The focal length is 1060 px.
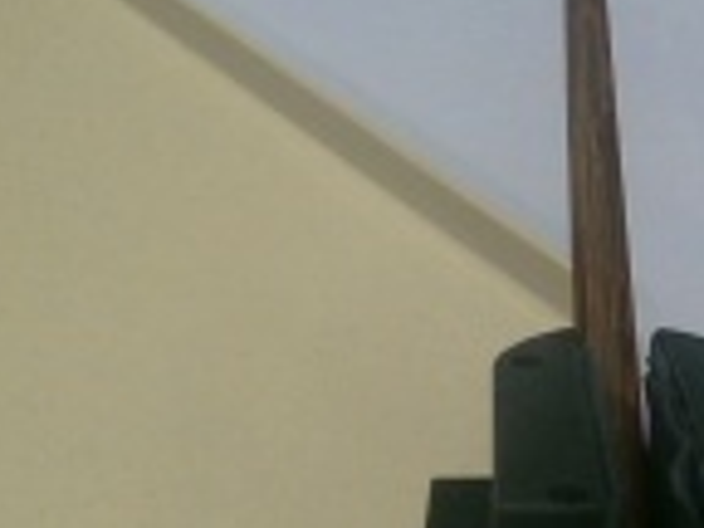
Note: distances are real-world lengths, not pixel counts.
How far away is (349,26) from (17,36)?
0.331 ft

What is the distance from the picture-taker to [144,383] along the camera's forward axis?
0.259m

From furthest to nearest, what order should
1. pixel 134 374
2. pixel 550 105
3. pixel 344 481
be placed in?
1. pixel 550 105
2. pixel 134 374
3. pixel 344 481

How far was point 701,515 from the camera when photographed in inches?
2.96

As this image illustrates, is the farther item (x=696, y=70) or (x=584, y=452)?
(x=696, y=70)

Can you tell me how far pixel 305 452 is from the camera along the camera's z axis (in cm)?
24.2

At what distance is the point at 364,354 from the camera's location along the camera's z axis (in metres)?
0.259

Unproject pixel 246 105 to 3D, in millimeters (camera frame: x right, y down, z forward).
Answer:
(-29, -45, 323)

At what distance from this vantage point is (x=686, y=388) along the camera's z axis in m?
0.091

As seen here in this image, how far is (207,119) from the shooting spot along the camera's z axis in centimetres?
32.0

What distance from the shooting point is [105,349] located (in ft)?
0.876

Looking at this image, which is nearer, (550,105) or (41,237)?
(41,237)

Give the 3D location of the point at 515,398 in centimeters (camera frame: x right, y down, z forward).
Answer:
(1.5, 1.2, 9.2)

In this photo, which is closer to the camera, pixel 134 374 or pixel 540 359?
pixel 540 359

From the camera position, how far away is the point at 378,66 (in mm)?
334

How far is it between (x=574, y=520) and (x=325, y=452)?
17.0 centimetres

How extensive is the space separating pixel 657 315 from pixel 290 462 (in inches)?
3.86

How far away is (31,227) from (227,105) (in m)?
0.066

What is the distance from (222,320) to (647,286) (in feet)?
0.354

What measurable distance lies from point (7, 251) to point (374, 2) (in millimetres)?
142

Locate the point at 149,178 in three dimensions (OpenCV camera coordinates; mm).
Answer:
(-53, -23, 305)

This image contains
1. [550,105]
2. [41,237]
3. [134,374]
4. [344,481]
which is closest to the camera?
[344,481]

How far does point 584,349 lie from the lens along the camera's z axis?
0.337 ft
